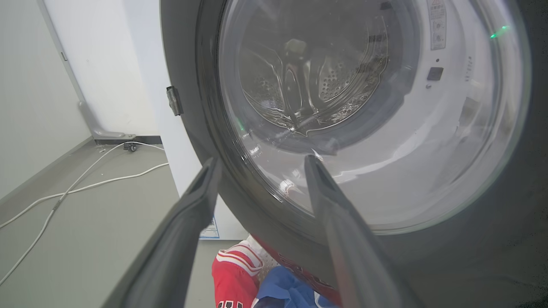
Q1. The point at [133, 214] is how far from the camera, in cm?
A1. approx. 72.5 cm

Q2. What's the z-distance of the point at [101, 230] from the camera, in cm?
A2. approx. 66.7 cm

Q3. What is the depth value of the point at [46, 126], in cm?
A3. approx. 82.8 cm

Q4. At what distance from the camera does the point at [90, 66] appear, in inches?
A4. approx. 35.9 in

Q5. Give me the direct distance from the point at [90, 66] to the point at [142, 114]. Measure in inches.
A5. approx. 11.4 in

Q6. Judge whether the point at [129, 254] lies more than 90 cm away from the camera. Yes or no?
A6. no

